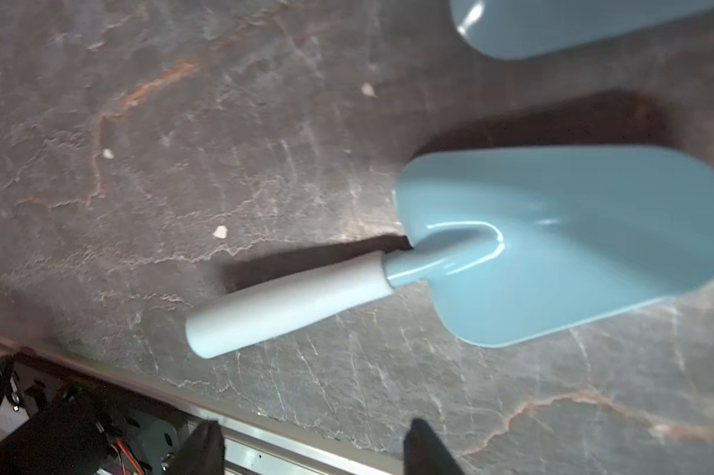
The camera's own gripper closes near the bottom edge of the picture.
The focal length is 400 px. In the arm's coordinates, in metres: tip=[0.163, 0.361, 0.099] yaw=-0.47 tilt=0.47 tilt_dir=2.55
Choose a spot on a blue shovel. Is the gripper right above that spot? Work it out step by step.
Blue shovel: pixel (553, 236)
Going straight down, the gripper lands at: (396, 286)
Gap right in the image ~ 0.049 m
Gap up in the image ~ 0.027 m
Image right, in the arm's axes = (cos(yaw), sin(yaw)) = (cos(-0.47), sin(-0.47)) = (0.892, -0.453)
Image up, in the arm's axes = (-sin(yaw), cos(yaw)) = (0.453, 0.892)
Move = gap right * image right + gap up * image up = 0.049 * (0.892, -0.453) + 0.027 * (0.453, 0.892) = (0.056, 0.002) m
Target = tip + move = (0.163, 0.361) + (0.056, 0.002) = (0.219, 0.363) m
Distance to move = sqrt(0.056**2 + 0.002**2) = 0.056 m
Lined up (within 0.02 m)? 0.056 >= 0.02, so no
